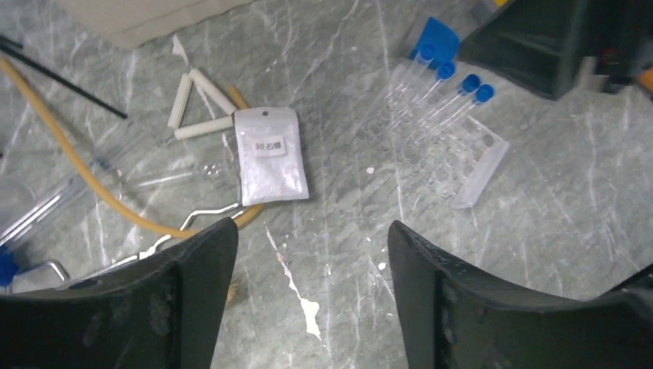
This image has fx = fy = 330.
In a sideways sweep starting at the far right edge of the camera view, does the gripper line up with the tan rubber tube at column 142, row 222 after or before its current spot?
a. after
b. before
a
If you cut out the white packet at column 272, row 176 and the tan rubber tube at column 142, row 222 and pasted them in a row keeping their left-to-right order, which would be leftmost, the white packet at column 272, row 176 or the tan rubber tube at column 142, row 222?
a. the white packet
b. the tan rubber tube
b
